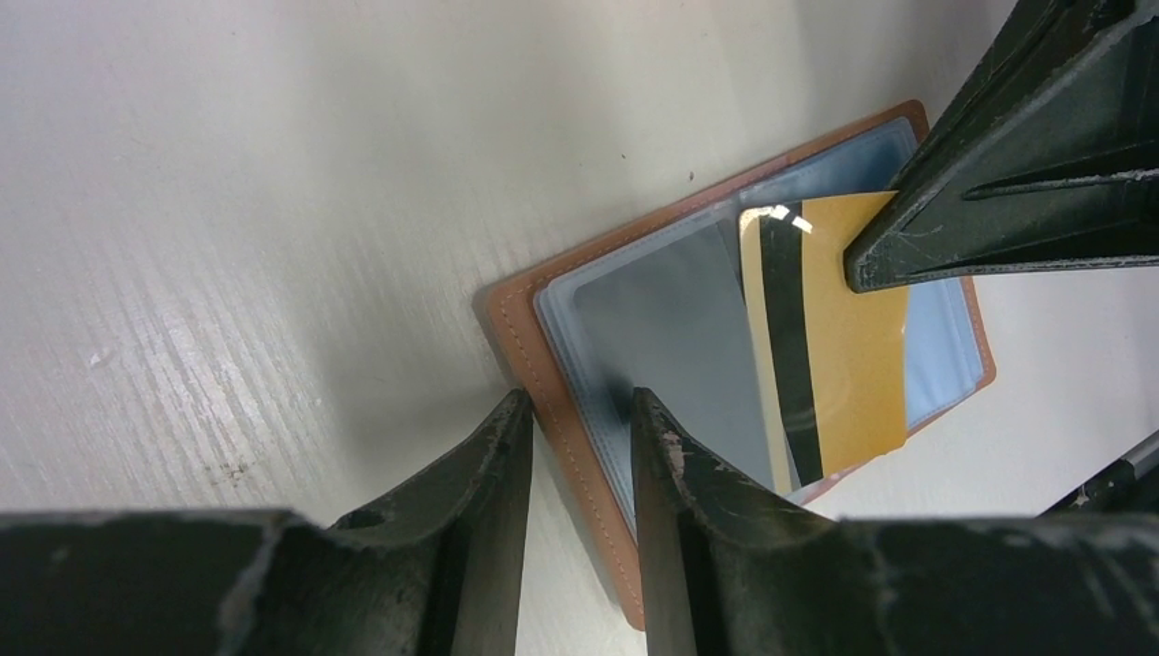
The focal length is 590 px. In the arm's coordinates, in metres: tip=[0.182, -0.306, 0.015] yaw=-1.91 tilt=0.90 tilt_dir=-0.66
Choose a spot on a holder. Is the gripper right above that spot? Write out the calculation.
Holder: at (517, 321)
Going straight down, the gripper lands at: (579, 402)
Error right in the image ≈ -0.016 m
Error up in the image ≈ 0.021 m
Image right, in the arm's axes = (cos(yaw), sin(yaw)) = (cos(-1.91), sin(-1.91)) = (-0.333, -0.943)
Image up, in the arm's axes = (-sin(yaw), cos(yaw)) = (0.943, -0.333)
Move = error right × image right + error up × image up = -0.016 × (-0.333, -0.943) + 0.021 × (0.943, -0.333) = (0.025, 0.008) m
Goal = tip + move = (0.182, -0.306) + (0.025, 0.008) = (0.207, -0.298) m
Length of the move = √(0.025² + 0.008²) = 0.026 m
Lined up (within 0.02 m)? 0.026 ≥ 0.02, so no
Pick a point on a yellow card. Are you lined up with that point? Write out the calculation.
Yellow card: at (854, 369)
Going straight down, the gripper lands at: (579, 402)
Error right in the image ≈ 0.087 m
Error up in the image ≈ 0.004 m
Image right, in the arm's axes = (cos(yaw), sin(yaw)) = (cos(-1.91), sin(-1.91)) = (-0.333, -0.943)
Image up, in the arm's axes = (-sin(yaw), cos(yaw)) = (0.943, -0.333)
Move = error right × image right + error up × image up = 0.087 × (-0.333, -0.943) + 0.004 × (0.943, -0.333) = (-0.025, -0.083) m
Goal = tip + move = (0.182, -0.306) + (-0.025, -0.083) = (0.157, -0.389) m
Length of the move = √((-0.025)² + (-0.083)²) = 0.087 m
Lined up (within 0.02 m)? 0.087 ≥ 0.02, so no
